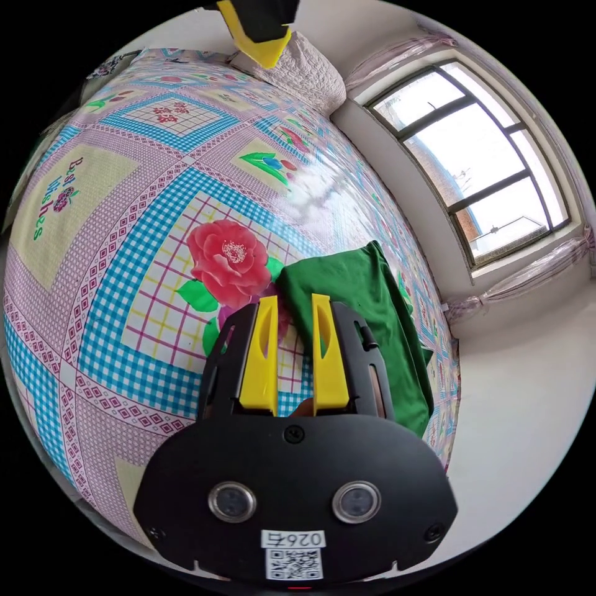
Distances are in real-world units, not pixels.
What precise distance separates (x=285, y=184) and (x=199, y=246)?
263 millimetres

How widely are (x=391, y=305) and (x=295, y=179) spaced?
41.7 cm

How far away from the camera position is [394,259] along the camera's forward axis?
696mm

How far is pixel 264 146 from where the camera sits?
0.344 m

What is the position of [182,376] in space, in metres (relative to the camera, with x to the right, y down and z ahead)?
(-0.110, 0.070, 0.133)

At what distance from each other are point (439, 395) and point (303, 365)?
40.47 inches

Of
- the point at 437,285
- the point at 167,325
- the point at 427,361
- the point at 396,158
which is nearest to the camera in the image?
the point at 167,325

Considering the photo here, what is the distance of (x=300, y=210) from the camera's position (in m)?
0.336

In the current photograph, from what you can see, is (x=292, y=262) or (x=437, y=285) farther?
(x=437, y=285)

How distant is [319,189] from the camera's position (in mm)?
442

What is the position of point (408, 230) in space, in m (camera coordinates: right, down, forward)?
(1.074, -0.697, 1.431)

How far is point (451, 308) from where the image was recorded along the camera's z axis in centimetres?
165.7

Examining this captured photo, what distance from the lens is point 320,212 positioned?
1.289ft

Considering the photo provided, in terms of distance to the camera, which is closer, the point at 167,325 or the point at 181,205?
the point at 167,325

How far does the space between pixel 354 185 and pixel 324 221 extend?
521 mm

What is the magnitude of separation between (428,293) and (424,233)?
3.410ft

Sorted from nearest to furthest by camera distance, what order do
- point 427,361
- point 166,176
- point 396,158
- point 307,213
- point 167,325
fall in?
point 167,325, point 166,176, point 307,213, point 427,361, point 396,158

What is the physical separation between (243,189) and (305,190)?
19.3 centimetres

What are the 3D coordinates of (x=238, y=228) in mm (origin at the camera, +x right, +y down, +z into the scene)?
(-84, -101, 220)

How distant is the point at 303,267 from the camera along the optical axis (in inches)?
9.89

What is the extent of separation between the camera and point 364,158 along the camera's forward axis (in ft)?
5.271

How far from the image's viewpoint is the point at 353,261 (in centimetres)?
37.8

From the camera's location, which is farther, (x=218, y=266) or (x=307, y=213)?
(x=307, y=213)
